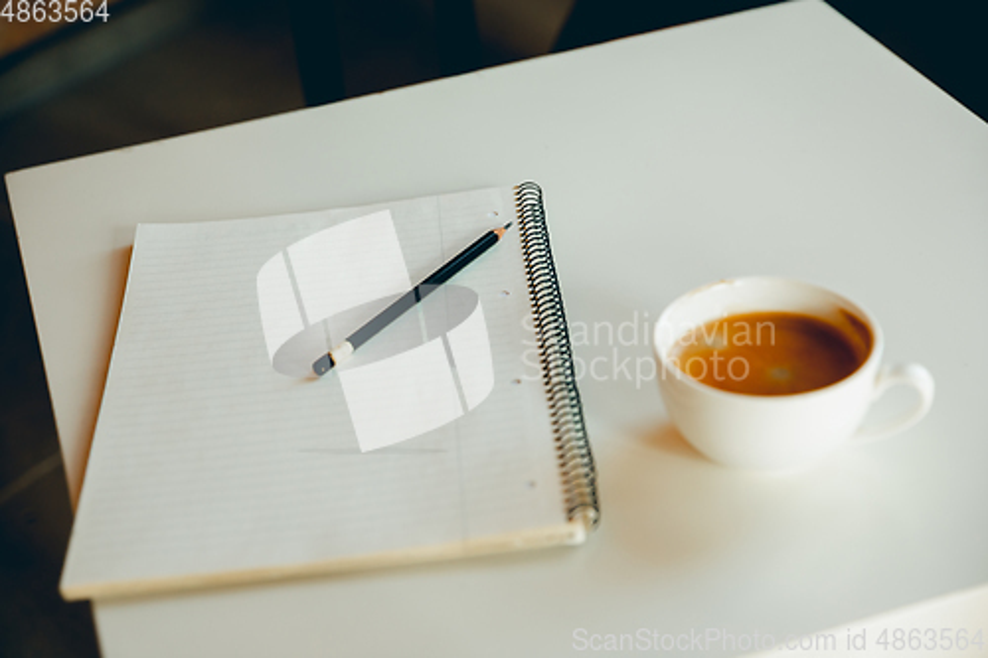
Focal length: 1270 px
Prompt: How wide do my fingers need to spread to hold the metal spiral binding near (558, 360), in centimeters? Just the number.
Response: 1.4

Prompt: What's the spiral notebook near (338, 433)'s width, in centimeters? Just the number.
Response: 23.4

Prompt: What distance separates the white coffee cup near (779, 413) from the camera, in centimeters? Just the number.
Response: 52.0

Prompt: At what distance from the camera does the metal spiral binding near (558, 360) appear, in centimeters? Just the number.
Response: 61.1

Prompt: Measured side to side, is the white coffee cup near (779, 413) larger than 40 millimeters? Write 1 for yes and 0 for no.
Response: 1

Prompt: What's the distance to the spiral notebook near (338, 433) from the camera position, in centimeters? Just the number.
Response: 58.9

